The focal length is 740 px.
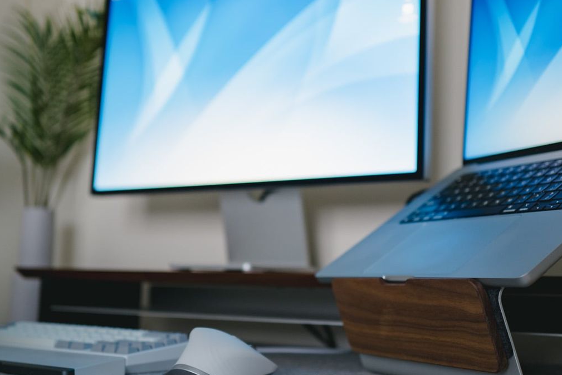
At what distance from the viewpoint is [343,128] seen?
123 centimetres

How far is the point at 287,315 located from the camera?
1207 millimetres

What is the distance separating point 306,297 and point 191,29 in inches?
22.4

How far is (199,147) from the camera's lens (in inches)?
55.7

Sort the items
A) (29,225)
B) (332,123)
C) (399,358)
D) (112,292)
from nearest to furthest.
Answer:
(399,358)
(332,123)
(112,292)
(29,225)

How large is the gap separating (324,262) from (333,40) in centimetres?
45

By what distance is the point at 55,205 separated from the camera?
1.96m

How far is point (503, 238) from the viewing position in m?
0.75

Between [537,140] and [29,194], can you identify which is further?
[29,194]

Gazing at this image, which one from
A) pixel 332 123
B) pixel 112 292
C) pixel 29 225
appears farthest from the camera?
pixel 29 225

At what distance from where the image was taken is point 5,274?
6.17 ft

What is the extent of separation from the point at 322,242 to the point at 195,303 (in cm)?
27

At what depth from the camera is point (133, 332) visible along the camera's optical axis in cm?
104

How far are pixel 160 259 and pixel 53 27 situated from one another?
0.72 metres

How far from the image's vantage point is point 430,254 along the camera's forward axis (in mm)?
816

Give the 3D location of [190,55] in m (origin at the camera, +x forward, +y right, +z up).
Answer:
(1.44, -0.17, 0.26)

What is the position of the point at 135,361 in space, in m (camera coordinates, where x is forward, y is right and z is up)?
(0.89, -0.17, -0.20)

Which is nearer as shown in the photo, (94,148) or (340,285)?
(340,285)

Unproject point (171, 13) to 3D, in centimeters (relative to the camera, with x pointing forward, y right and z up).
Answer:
(148, -22, 35)

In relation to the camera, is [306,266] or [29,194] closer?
[306,266]

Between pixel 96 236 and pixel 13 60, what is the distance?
498 mm

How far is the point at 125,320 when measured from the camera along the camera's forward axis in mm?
1438

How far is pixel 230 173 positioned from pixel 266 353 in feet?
1.25
